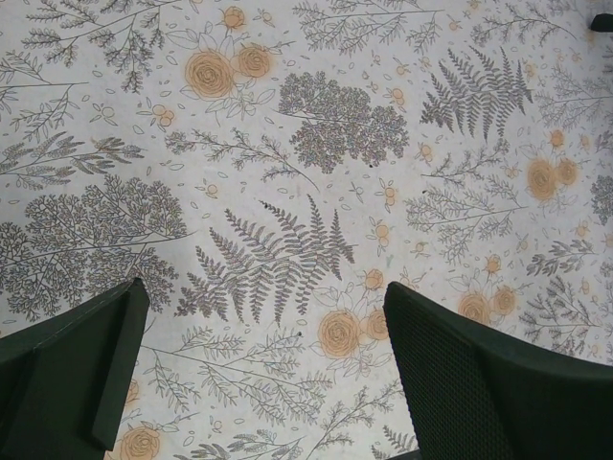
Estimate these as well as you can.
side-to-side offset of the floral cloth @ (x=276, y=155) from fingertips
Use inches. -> right by 0.3in
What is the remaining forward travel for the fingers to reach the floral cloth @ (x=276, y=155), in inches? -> about 7.4in
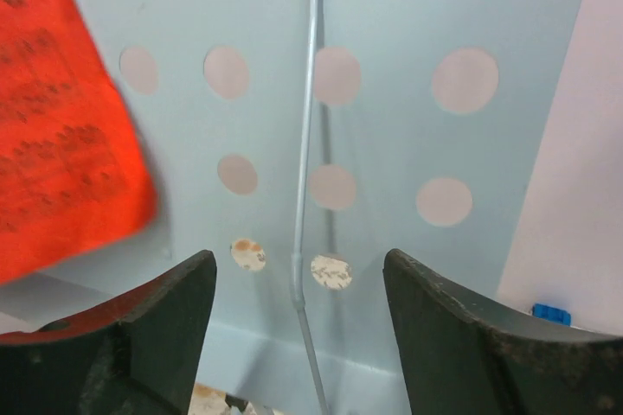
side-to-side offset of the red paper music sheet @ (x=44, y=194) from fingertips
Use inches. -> left by 4.8in
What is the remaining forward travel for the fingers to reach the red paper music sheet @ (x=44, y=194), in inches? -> about 1.5in
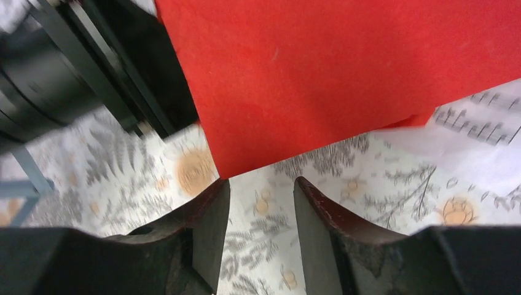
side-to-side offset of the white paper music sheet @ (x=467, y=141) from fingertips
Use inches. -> right by 5.3in
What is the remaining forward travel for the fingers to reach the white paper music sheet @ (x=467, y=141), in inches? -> about 1.3in
